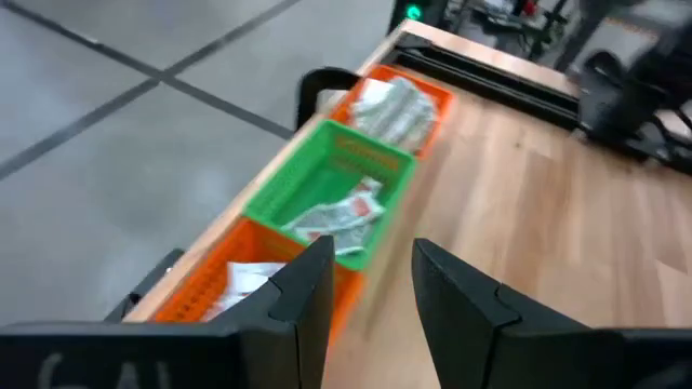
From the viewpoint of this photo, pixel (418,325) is 31.3 cm away.
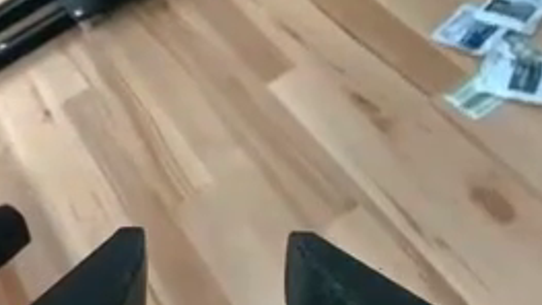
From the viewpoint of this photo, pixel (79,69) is 64.6 cm away.
